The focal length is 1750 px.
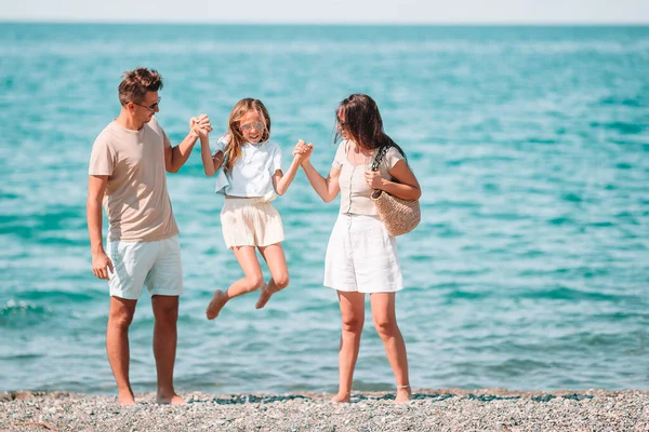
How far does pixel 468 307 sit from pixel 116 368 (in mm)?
10730

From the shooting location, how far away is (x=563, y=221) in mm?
31783

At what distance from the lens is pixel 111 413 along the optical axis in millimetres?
10824

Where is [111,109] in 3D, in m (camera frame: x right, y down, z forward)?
(-8.28, -4.15, 68.22)

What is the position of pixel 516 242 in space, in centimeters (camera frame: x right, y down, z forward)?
(318, 44, 2897)

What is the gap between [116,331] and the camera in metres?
11.2

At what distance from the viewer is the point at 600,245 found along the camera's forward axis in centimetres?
2789

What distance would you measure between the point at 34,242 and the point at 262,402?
17.8 metres

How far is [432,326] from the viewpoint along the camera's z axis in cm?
1992

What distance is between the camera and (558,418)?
402 inches

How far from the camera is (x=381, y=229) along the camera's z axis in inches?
442

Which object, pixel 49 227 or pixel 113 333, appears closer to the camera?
pixel 113 333

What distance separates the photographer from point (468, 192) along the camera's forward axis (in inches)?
1504

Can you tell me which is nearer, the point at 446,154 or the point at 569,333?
the point at 569,333

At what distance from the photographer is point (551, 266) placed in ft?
83.5

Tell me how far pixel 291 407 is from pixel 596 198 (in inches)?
1002

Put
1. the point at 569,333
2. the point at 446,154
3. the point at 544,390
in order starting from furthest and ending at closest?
the point at 446,154 > the point at 569,333 > the point at 544,390

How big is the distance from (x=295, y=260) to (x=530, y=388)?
11295 mm

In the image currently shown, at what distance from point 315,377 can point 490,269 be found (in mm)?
9408

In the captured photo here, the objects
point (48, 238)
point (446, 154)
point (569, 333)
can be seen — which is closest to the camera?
point (569, 333)

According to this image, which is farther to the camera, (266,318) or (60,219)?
(60,219)

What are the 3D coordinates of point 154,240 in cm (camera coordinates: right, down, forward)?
(-108, 15, 1107)

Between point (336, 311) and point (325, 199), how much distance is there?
9.55 m
